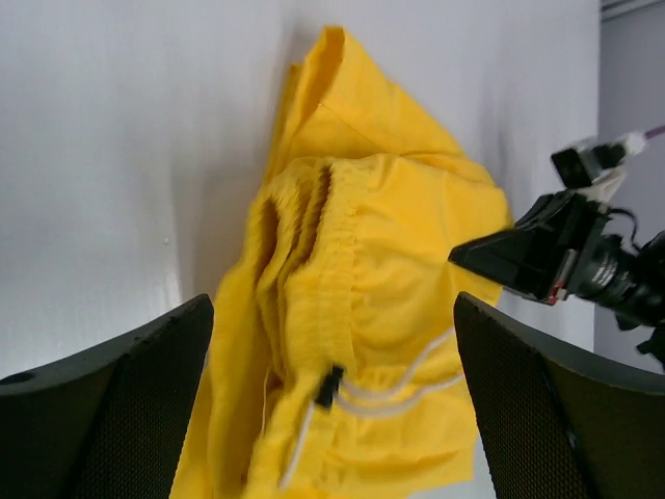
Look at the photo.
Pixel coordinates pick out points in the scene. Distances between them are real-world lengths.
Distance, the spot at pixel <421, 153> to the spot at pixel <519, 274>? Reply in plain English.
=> In the real scene, the spot at pixel <421, 153> and the spot at pixel <519, 274> are separated by 12.2 cm, point to point.
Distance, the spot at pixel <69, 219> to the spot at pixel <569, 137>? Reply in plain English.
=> In the real scene, the spot at pixel <69, 219> and the spot at pixel <569, 137> are separated by 62.8 cm, point to point.
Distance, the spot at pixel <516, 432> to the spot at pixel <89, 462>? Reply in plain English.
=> In the real scene, the spot at pixel <516, 432> and the spot at pixel <89, 462> are separated by 9.3 cm, point to point.
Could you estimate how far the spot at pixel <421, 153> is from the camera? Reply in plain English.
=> The depth of the spot at pixel <421, 153> is 30.0 cm.
